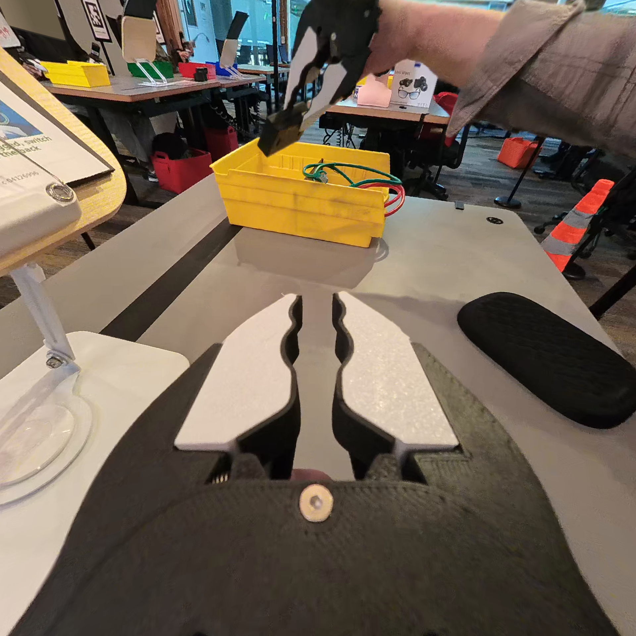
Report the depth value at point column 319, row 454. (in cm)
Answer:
23.0
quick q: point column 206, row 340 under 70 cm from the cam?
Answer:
Yes.
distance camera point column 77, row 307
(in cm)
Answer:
33.5
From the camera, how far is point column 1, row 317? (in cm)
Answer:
31.7
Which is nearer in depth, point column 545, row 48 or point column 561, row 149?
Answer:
point column 545, row 48
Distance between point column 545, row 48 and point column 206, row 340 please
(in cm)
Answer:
50.9
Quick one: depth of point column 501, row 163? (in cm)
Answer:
384.7
